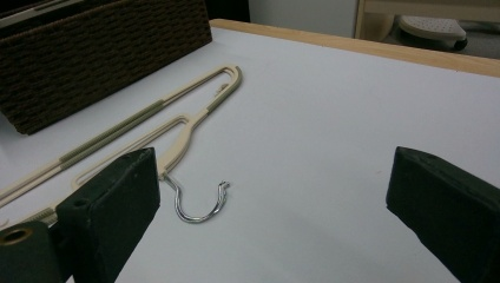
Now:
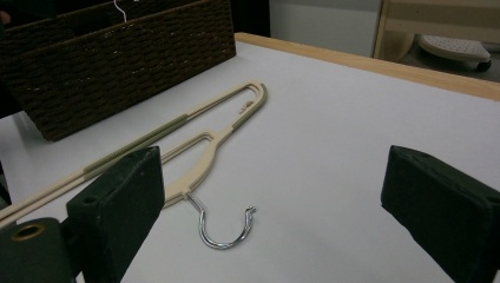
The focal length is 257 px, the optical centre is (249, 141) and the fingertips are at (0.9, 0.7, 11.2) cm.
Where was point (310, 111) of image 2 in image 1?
[284, 90]
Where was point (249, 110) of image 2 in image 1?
[224, 92]
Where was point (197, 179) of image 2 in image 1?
[173, 160]
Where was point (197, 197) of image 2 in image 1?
[174, 177]
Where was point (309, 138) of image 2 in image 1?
[283, 116]
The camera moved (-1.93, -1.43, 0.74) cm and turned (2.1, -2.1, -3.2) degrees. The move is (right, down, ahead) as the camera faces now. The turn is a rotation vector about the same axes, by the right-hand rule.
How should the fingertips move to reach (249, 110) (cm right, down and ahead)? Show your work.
In image 1: (224, 92)
Lens distortion: small
Corrected for the turn = (224, 92) rotated by (-2.1, 2.1, 3.2) degrees = (236, 101)
Shift in x = 236 - 249 = -13 px
Pixels from centre = 236 - 249 = -13 px
Depth = (focal length * move right - pixels from centre * move ahead) / shift = (257 * (-1.93) - (-13) * 0.74) / (-13) = (-496.01 - (-9.62)) / (-13) = -486.39 / (-13) = 37.4 cm
Right of the camera = (x - centre x) * depth / focal length = (249 - 249) * 37.4 / 257 = 0.0 cm
Down from the camera = (y - centre y) * depth / focal length = (110 - 141) * 37.4 / 257 = -4.5 cm
From the fingertips = (right, down, depth) - fingertips = (0.0, -4.5, 37.4) - (0.9, 0.7, 11.2) = (-0.9, -5.2, 26.2) cm
Between the fingers? no
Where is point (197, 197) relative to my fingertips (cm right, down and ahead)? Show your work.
In image 1: (174, 177)
Lens distortion: small, but the parallax is too slight for a reliable depth
Depth by eye ~ 26.7 cm
Right of the camera = (x - centre x) * depth / focal length = (197 - 249) * 26.7 / 257 = -5.4 cm
Down from the camera = (y - centre y) * depth / focal length = (197 - 141) * 26.7 / 257 = 5.8 cm
From the fingertips = (right, down, depth) - fingertips = (-5.4, 5.8, 26.7) - (0.9, 0.7, 11.2) = (-6.3, 5.1, 15.5) cm
Between the fingers? no
